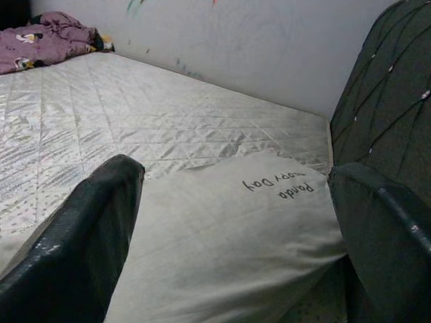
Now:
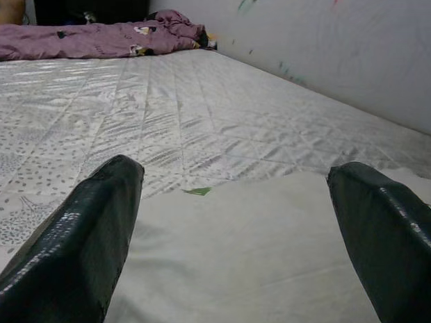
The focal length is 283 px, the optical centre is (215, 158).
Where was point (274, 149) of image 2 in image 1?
[171, 148]
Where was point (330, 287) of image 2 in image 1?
[172, 258]
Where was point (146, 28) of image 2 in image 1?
[31, 36]
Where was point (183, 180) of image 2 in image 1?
hidden
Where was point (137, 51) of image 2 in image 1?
[24, 64]
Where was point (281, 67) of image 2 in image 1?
[179, 64]
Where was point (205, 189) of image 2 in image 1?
hidden
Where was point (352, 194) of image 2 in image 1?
on the gripper
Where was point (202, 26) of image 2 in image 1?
[94, 29]
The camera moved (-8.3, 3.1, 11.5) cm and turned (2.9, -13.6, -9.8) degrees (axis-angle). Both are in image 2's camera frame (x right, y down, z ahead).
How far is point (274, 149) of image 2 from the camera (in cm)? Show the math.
Match in image 1: (171, 148)
Lens distortion: small
Without the rotation = (171, 148) rotated by (-2.9, 13.6, 9.8) degrees = (239, 161)
Shift in x = 239 - 274 = -35 px
Pixels from centre = 239 - 215 = 24 px
Depth = (focal length · move right - pixels from centre · move ahead) / shift = (283 · (-8.3) - 24 · 11.5) / (-35) = (-2348.9 - 276) / (-35) = -2624.9 / (-35) = 75.0 cm
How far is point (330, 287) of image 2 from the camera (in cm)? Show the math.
Match in image 1: (172, 258)
Lens distortion: small
Without the rotation = (172, 258) rotated by (-2.9, 13.6, 9.8) degrees = (221, 270)
Shift in x = 221 - 330 = -109 px
Pixels from centre = 221 - 215 = 6 px
Depth = (focal length · move right - pixels from centre · move ahead) / shift = (283 · (-8.3) - 6 · 11.5) / (-109) = (-2348.9 - 69) / (-109) = -2417.9 / (-109) = 22.2 cm
